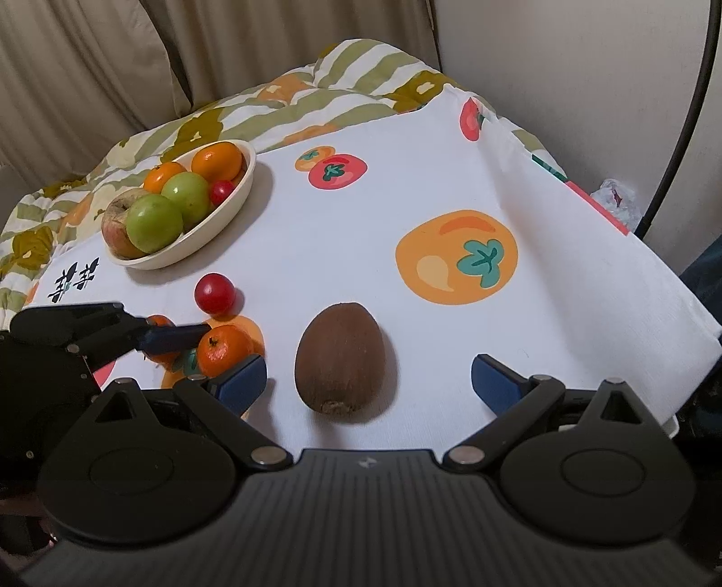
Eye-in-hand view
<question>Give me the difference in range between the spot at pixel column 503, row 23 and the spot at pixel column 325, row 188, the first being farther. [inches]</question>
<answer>15.0</answer>
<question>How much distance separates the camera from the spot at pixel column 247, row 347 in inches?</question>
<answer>7.8</answer>
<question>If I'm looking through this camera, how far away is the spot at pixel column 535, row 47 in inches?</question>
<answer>24.9</answer>
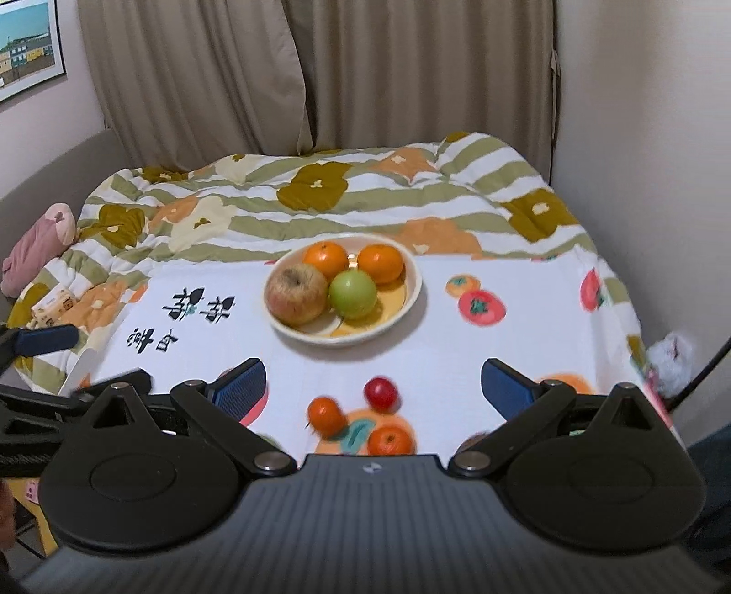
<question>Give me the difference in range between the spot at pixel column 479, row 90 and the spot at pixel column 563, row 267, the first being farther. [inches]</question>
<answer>30.2</answer>
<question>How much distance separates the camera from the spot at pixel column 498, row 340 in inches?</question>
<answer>14.1</answer>
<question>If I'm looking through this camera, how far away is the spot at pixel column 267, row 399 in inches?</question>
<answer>12.9</answer>
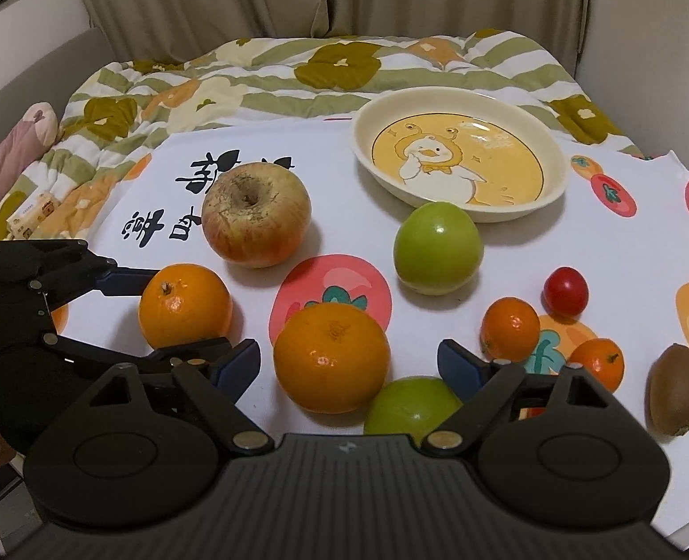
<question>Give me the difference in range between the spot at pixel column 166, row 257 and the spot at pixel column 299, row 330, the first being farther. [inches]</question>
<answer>3.5</answer>
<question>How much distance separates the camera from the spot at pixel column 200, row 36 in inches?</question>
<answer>41.0</answer>
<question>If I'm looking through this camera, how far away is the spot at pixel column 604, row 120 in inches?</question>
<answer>22.1</answer>
